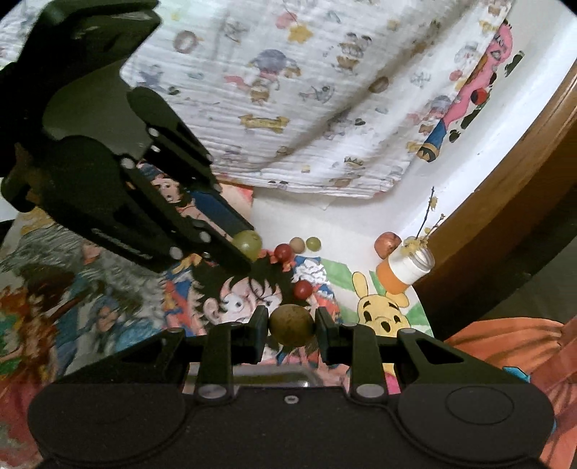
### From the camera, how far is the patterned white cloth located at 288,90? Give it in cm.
33.4 cm from the camera.

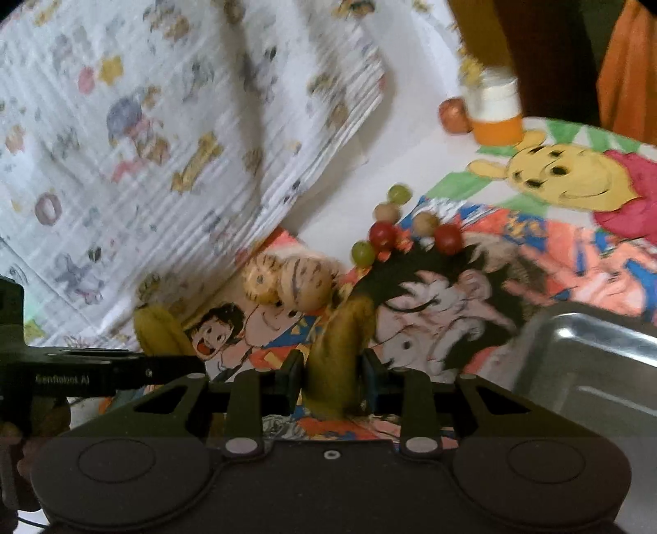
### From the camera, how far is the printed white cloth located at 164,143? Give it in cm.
25.0 cm from the camera.

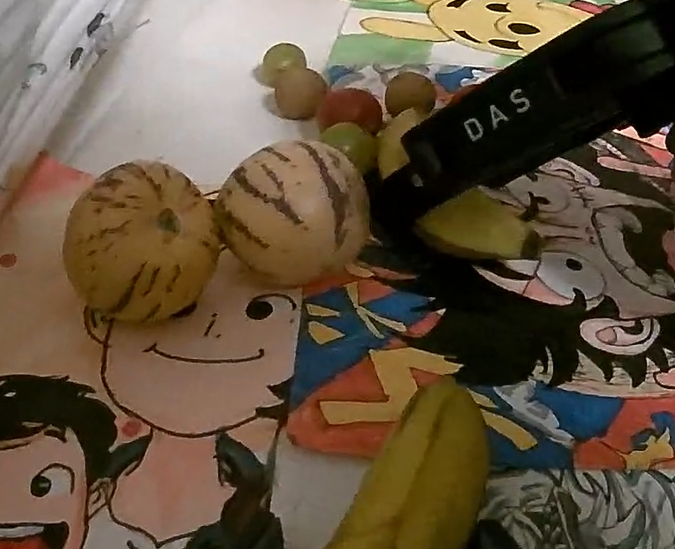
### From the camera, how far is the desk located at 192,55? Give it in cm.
39.1 cm from the camera.

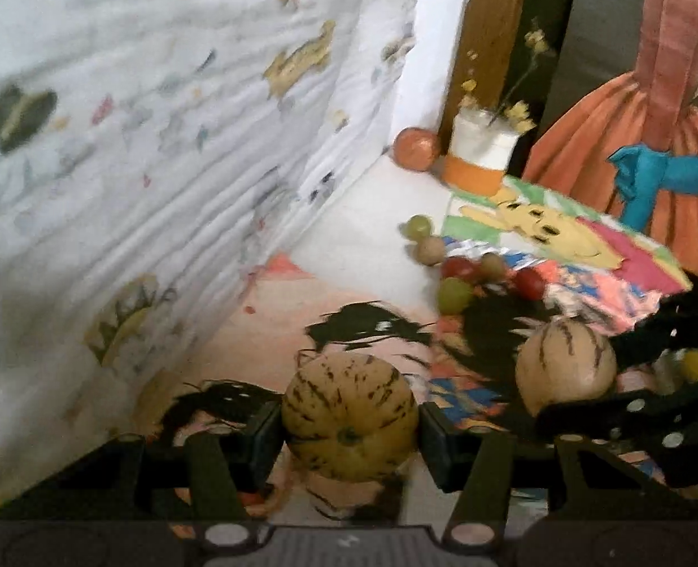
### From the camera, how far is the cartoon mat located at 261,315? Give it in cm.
25.4 cm from the camera.

